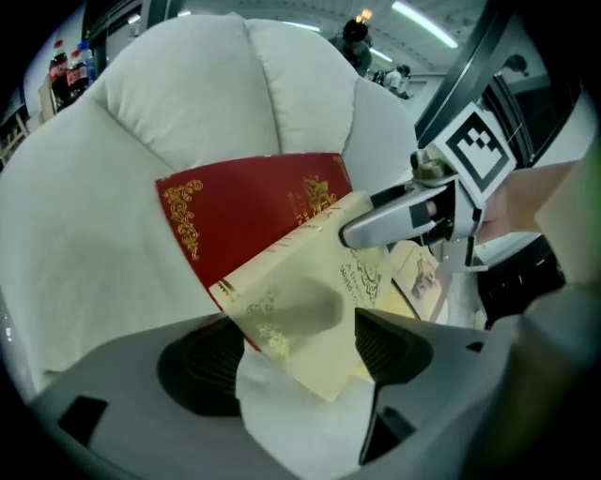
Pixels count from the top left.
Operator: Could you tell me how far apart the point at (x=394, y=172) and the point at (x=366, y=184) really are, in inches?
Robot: roughly 4.1 in
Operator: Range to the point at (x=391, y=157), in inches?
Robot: roughly 11.3 in
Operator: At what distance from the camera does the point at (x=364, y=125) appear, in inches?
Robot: roughly 9.4 in
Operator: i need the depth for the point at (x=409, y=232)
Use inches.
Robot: roughly 4.3 in
